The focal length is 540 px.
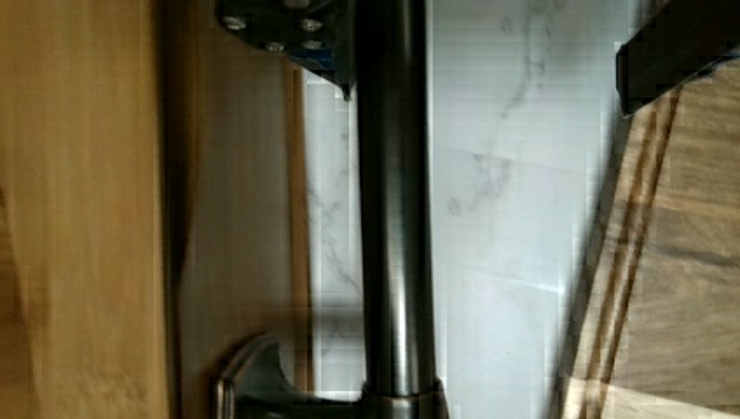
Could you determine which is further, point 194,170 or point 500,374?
point 500,374

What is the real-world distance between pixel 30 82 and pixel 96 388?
0.069 meters

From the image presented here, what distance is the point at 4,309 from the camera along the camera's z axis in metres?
0.117

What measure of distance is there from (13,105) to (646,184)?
0.678 feet

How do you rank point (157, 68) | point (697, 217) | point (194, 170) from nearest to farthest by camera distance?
point (157, 68)
point (194, 170)
point (697, 217)

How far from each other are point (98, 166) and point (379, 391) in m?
0.096

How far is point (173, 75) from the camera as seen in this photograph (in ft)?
0.424

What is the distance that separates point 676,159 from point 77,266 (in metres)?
0.204

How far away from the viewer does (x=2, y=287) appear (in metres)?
0.118

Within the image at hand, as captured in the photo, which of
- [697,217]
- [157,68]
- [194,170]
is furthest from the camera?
[697,217]

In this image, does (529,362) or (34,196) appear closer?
(34,196)

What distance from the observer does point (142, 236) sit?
0.117m

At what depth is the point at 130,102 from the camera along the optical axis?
4.61 inches

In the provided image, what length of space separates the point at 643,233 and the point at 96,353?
19.0 cm

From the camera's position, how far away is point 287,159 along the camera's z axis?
0.219m

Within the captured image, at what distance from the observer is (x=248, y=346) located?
169 millimetres

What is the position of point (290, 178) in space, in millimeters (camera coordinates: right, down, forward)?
(-36, -10, 222)

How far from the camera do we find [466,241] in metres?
0.234

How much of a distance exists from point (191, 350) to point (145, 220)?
0.036 metres

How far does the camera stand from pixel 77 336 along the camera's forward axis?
0.120 meters

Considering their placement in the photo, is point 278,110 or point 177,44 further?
point 278,110

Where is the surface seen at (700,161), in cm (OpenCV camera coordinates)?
(12.4, -1.6, 20.7)

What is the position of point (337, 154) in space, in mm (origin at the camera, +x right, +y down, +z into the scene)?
(-18, -22, 238)
